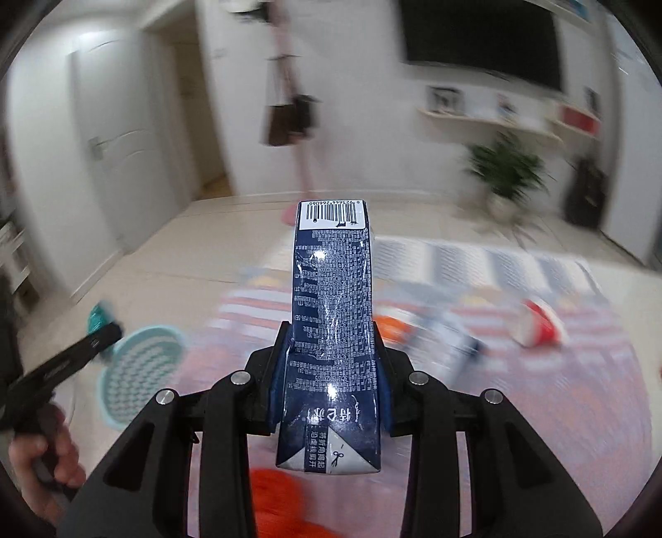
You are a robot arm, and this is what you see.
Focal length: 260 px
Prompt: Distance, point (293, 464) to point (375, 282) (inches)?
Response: About 14.3in apart.

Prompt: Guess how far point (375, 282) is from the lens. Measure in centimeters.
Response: I'd say 41.7cm.

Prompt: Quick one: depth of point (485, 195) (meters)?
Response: Looks like 1.423m.

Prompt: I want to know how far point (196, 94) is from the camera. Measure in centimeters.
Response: The camera is 226.8cm from point (196, 94).

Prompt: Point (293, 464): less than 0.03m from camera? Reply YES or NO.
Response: NO

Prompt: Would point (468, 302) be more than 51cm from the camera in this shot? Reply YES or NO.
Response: NO

